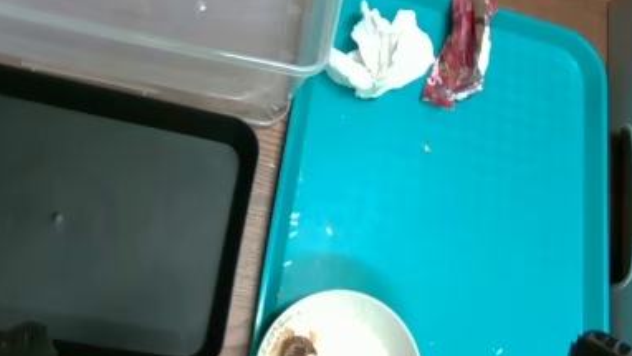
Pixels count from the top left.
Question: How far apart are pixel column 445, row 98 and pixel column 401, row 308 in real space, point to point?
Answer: About 18.8 centimeters apart.

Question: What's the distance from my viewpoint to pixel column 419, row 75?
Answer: The depth is 48.1 centimeters.

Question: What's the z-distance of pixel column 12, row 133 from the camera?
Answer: The depth is 39.8 centimeters.

